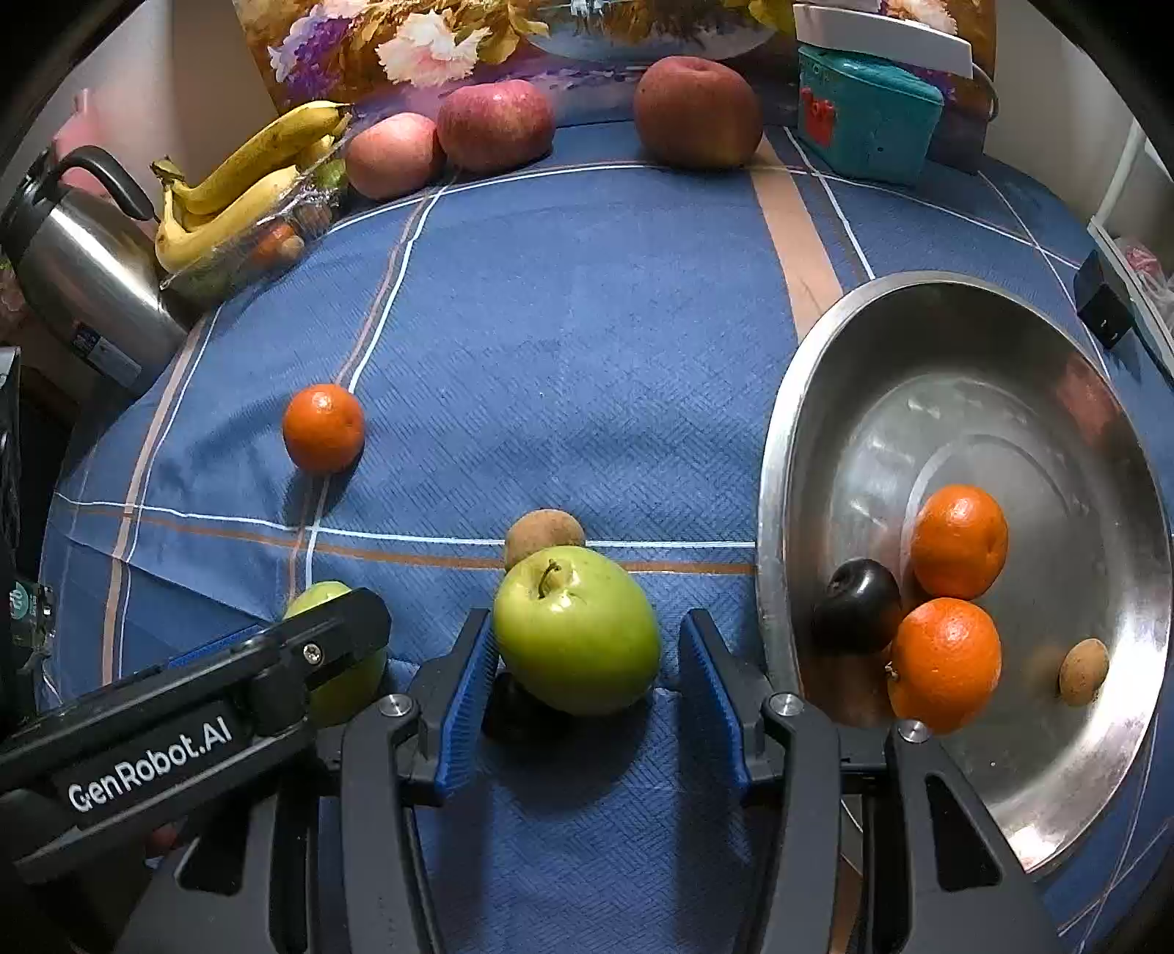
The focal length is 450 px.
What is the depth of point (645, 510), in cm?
14.3
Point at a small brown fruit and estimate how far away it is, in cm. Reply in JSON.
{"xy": [536, 531], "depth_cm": 12.9}
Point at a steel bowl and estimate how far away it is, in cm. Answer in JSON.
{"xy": [927, 382], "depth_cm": 14.0}
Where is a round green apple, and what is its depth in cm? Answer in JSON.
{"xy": [577, 634], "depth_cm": 9.3}
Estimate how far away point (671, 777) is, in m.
0.115
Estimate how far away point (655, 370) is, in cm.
15.7
